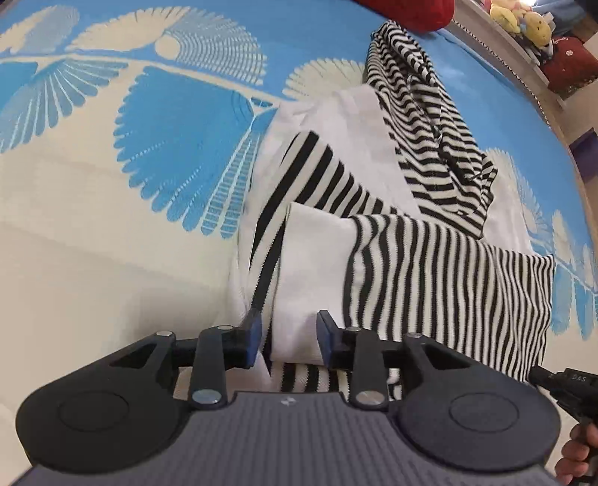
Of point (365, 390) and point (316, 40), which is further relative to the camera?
point (316, 40)

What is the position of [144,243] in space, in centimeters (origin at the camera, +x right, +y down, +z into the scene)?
(-11.6, -0.4, 19.6)

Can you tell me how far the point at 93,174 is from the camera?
193 mm

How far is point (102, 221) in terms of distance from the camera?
0.189 metres

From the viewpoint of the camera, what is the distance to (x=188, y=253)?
0.204 meters

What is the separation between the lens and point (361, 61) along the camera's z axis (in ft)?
1.060

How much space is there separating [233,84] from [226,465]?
307 mm

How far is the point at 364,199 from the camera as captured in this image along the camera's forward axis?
221mm

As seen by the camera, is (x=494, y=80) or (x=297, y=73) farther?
(x=494, y=80)

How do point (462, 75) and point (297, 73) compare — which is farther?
point (462, 75)

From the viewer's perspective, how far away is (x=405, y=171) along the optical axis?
262 millimetres

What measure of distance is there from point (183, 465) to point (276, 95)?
1.000ft

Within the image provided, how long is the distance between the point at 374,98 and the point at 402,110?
0.074 m

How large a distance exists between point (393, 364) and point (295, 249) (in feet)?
0.348

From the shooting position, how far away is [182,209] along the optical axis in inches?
8.27

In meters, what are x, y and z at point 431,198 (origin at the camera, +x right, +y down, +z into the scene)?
(0.150, -0.053, 0.265)

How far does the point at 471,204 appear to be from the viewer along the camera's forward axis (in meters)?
0.278

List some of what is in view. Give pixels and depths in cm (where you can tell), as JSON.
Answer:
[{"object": "black-and-white striped garment", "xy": [429, 269]}, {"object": "bedspread", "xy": [111, 224], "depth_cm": 19.1}]
